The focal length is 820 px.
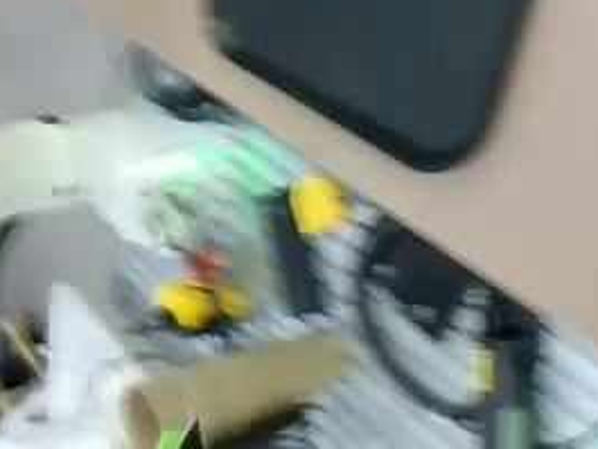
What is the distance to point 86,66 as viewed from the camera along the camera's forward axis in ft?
9.658

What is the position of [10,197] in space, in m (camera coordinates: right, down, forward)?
(-0.328, -0.030, 0.891)

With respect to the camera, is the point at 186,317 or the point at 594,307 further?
the point at 186,317

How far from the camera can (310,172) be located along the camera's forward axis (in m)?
0.897

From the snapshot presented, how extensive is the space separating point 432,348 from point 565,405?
15.8 cm

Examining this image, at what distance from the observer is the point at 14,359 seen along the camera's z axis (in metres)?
3.592

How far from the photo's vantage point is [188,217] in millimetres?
1035

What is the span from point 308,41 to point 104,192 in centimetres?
44.0

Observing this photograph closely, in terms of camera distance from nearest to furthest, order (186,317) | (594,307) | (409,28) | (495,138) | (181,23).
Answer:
(594,307)
(495,138)
(409,28)
(181,23)
(186,317)

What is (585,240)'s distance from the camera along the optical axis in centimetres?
48.8

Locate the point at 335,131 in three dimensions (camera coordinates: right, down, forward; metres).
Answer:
(0.028, -0.073, 0.644)

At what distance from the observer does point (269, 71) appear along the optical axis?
69.1 cm

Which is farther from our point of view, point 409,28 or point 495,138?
point 409,28

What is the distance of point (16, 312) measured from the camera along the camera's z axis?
160.10 inches

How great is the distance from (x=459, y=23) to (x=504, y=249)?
156 mm

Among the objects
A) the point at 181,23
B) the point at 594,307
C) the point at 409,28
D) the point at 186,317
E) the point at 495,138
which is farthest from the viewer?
the point at 186,317

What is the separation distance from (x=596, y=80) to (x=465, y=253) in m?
0.161

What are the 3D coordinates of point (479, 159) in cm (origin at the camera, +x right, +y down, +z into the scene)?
(12.1, -4.4, 54.1)

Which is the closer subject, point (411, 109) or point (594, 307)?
point (594, 307)

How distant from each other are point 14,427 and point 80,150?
470 mm

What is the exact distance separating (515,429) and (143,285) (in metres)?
0.693

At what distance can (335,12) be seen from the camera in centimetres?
62.6

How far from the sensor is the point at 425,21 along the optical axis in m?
0.555
